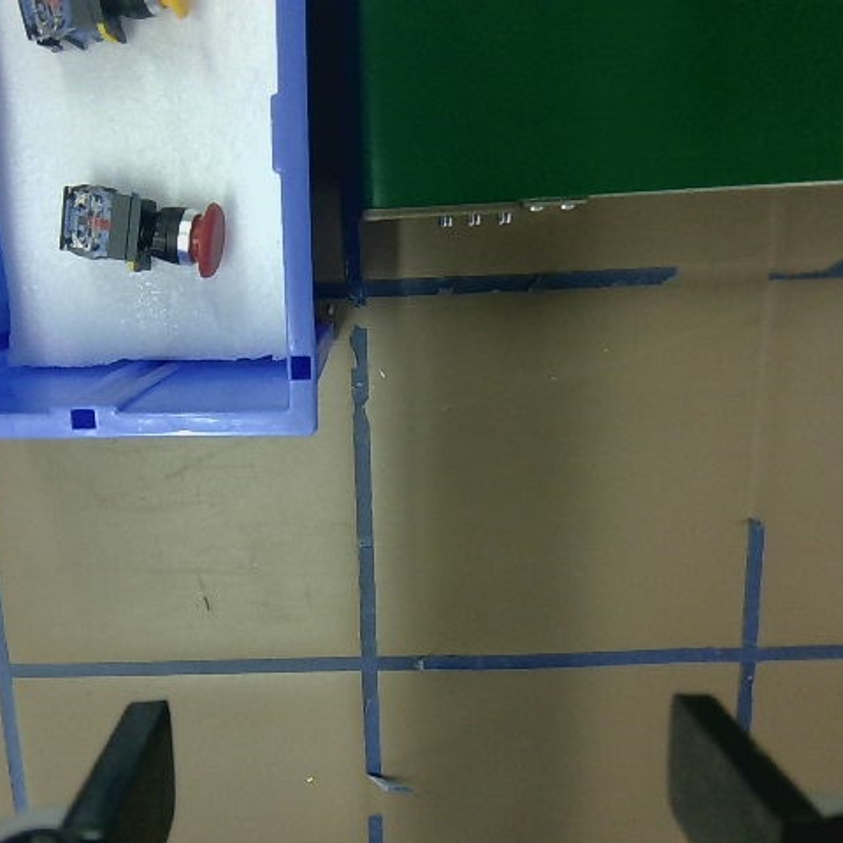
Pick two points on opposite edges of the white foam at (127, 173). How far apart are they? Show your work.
Real span ≈ 16.5 cm
Edges: (123, 46), (134, 357)
Span in pixels = √((134 - 123)² + (357 - 46)²) = 311 px
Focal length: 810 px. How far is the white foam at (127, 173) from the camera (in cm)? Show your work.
Depth = focal length · real span / span in pixels = 810 · 16.5 / 311 = 43.0 cm
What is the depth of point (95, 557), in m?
0.504
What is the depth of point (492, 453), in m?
0.482
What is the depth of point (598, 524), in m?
0.492
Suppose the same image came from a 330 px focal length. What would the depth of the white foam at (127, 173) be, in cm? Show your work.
Depth = focal length · real span / span in pixels = 330 · 16.5 / 311 = 17.5 cm
